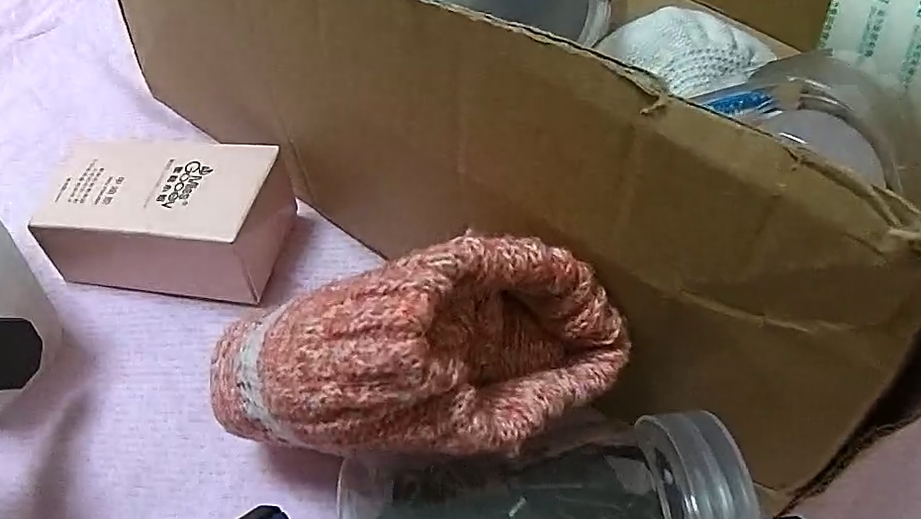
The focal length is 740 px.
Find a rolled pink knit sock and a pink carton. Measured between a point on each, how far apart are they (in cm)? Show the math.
Rolled pink knit sock: pixel (419, 353), depth: about 11.7 cm
Pink carton: pixel (162, 219), depth: about 19.1 cm
Difference across the image: about 9.6 cm
Depth difference = 19.1 - 11.7 = 7.4 cm
Straight-line distance = sqrt(difference across the image^2 + depth difference^2) = sqrt(9.6^2 + 7.4^2) = 12.1 cm
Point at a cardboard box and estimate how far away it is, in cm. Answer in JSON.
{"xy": [558, 145], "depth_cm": 12.8}
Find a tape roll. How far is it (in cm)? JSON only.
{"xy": [904, 16], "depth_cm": 19.5}
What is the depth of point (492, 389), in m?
0.14
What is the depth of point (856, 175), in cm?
10.0
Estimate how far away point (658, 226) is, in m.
0.13
